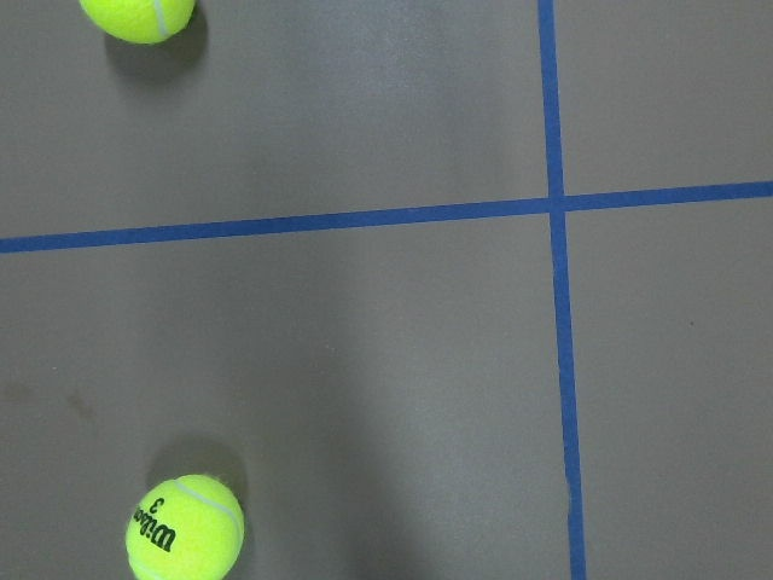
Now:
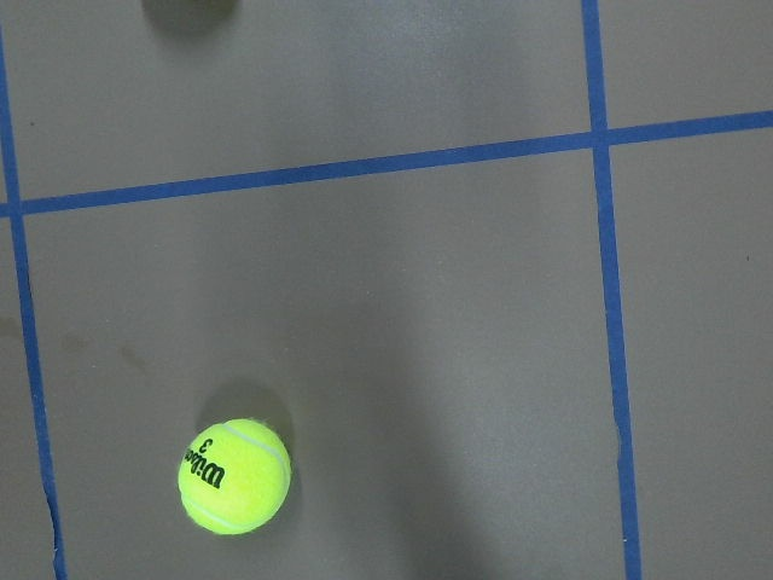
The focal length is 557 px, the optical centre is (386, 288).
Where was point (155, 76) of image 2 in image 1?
[116, 121]
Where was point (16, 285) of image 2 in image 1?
out of view
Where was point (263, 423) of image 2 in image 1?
[217, 479]
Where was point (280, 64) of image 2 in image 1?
[246, 116]
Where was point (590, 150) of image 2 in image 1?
[546, 215]
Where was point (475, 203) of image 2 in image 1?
[436, 262]
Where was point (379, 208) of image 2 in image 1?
[342, 263]
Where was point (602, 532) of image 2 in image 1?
out of view
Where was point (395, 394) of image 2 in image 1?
[352, 448]
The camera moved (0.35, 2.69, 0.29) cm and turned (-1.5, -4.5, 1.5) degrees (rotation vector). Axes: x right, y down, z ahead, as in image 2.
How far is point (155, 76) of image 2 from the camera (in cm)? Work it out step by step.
Same point in image 1: (116, 121)
Lens distortion: small
Corrected for the turn = (116, 121) rotated by (1.5, 4.5, -1.5) degrees = (162, 117)
Shift in y = 117 - 76 = 41 px
Pixels from centre = 117 - 288 = -171 px
Depth = (focal length * move down - pixels from centre * move ahead) / shift = (557 * 2.69 - (-171) * 0.29) / 41 = (1498.33 - (-49.59)) / 41 = 1547.92 / 41 = 37.8 cm
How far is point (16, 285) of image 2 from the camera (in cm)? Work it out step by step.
Same point in image 1: out of view, so can't triangulate
Estimated depth ≈ 40.1 cm
